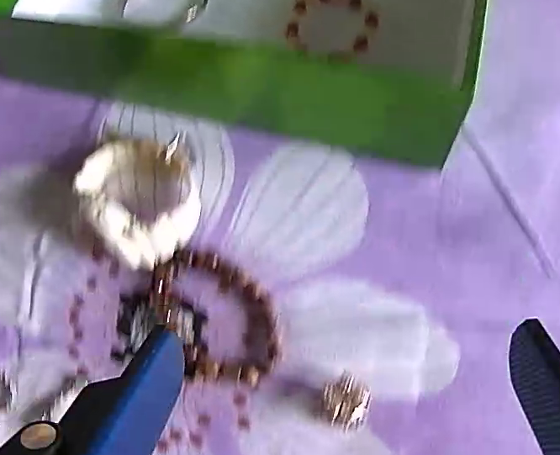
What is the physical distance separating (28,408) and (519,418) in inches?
9.39

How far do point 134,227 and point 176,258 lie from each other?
32mm

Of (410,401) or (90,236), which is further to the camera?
(90,236)

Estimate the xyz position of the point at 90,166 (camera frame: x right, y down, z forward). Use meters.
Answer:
(-0.096, -0.029, 0.247)

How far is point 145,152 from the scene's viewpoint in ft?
0.84

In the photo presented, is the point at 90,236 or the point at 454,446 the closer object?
the point at 454,446

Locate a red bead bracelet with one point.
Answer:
(335, 23)

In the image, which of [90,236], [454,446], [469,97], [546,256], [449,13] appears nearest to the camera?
[469,97]

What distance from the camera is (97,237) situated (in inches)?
10.20

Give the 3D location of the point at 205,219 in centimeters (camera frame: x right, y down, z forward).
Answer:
(-3.7, -0.4, 25.7)

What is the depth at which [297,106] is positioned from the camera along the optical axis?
9.24 inches

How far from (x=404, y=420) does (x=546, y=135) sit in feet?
0.56

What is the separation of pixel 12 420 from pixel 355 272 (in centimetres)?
19.3

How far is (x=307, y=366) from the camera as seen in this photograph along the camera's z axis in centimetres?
22.9

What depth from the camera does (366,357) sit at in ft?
0.75

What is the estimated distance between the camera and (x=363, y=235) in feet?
0.81

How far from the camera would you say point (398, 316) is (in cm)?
23.3

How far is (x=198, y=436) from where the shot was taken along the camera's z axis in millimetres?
222
